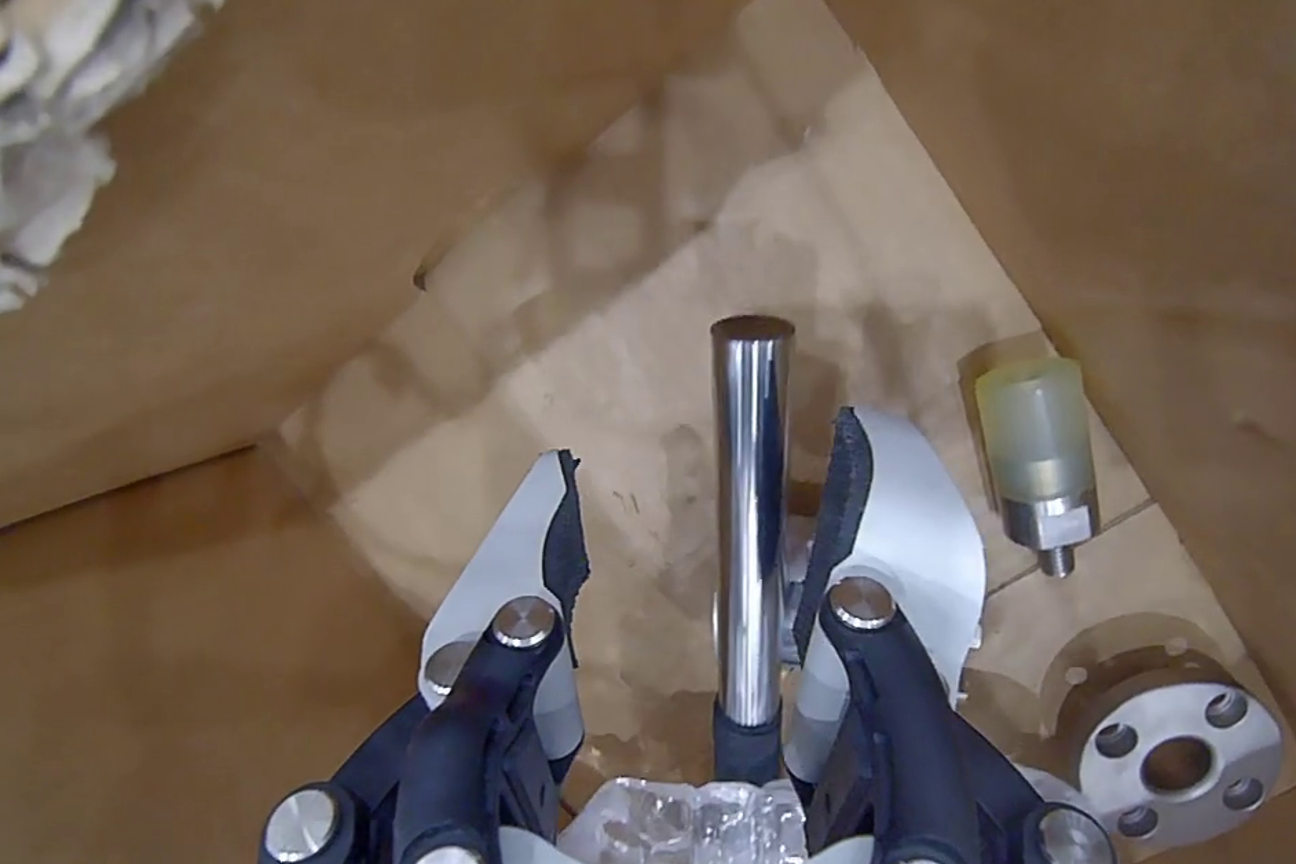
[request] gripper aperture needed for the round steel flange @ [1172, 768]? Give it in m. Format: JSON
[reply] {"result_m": 0.058}
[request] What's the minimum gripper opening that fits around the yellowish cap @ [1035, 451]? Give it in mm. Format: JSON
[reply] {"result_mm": 27}
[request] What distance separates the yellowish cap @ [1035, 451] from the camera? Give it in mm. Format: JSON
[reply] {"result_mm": 168}
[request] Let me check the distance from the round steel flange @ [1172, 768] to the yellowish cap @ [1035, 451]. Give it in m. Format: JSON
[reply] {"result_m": 0.109}
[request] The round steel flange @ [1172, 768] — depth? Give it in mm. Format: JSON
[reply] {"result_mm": 185}
